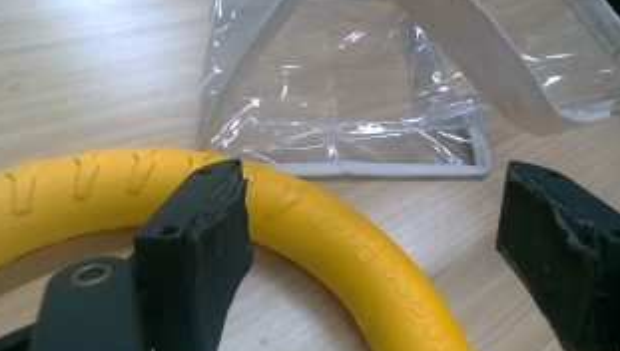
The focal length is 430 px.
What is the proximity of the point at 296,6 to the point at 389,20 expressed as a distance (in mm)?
239

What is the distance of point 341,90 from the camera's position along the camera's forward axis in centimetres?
34.0

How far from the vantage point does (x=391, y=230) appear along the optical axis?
0.264 metres

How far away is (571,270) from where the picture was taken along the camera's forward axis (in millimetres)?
78

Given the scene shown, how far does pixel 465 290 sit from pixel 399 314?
0.075 m

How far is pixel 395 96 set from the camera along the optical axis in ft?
1.139

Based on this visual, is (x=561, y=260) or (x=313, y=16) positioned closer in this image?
(x=561, y=260)

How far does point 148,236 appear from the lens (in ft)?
0.248

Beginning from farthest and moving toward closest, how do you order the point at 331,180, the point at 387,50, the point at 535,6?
the point at 535,6
the point at 387,50
the point at 331,180

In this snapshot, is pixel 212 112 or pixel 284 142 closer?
pixel 212 112

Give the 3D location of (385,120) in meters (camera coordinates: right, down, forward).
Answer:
(0.058, -0.041, 0.326)

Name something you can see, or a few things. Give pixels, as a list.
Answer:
- yellow ring (363, 258)

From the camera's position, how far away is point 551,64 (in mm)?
426

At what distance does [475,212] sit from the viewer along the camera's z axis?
0.284 meters

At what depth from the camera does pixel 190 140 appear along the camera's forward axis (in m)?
0.286

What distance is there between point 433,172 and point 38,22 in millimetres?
304

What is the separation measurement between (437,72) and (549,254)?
0.316 m

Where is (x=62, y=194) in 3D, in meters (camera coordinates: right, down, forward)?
(-0.117, 0.009, 0.215)
